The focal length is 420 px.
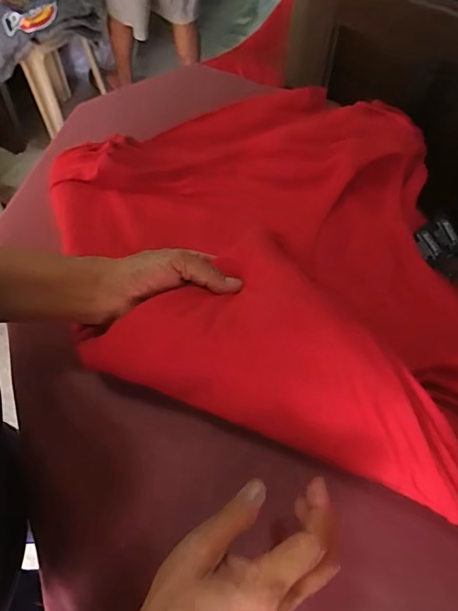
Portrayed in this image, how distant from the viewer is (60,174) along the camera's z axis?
49.1 centimetres

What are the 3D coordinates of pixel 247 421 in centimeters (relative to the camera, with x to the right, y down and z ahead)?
(1.4, 9.2, 32.1)

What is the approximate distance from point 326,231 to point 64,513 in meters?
0.35

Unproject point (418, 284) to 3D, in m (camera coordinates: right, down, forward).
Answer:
(0.158, -0.015, 0.363)

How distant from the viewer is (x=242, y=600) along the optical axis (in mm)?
218

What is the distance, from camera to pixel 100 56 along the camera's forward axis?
1.83 m

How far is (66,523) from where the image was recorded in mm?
342

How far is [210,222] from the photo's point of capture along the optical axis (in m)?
0.45

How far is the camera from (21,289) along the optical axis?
0.35 m

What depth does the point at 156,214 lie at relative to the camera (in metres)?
0.47

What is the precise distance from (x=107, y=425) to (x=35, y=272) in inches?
6.00

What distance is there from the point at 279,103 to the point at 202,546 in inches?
18.84

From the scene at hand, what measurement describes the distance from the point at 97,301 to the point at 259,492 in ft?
0.66

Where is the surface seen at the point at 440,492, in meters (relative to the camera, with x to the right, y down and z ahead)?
(0.140, 0.125, 0.270)

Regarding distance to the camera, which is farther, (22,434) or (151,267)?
(22,434)

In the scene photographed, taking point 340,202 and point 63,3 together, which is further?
point 63,3

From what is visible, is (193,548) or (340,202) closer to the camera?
(193,548)

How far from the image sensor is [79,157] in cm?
48.3

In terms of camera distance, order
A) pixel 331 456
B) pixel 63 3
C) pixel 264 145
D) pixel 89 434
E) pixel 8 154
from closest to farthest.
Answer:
pixel 331 456 → pixel 89 434 → pixel 264 145 → pixel 63 3 → pixel 8 154

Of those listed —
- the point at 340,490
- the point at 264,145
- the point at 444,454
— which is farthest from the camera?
the point at 264,145

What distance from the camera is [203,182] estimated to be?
18.59 inches

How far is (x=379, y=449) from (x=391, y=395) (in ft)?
0.12

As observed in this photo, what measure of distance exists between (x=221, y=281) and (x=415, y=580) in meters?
0.27
